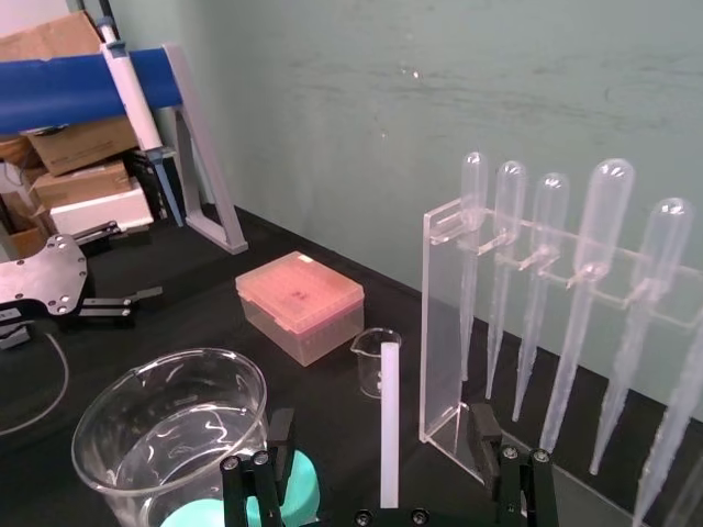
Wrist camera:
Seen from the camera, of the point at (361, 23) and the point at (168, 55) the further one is the point at (361, 23).
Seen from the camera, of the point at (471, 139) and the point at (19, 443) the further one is the point at (471, 139).
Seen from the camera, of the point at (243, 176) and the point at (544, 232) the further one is the point at (243, 176).
